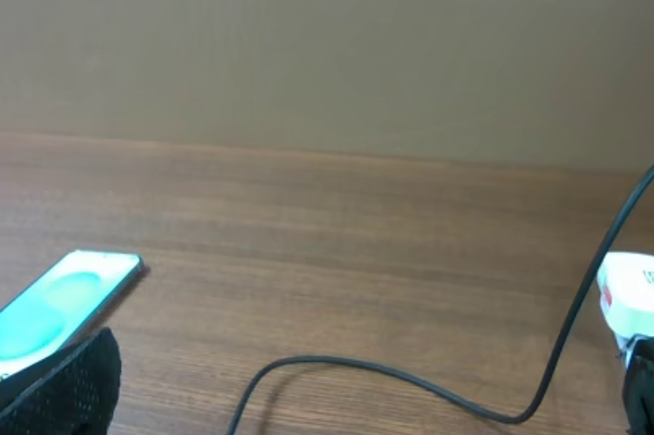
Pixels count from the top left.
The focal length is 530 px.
Relative to the gripper, the phone at (x=46, y=316) is on the left.
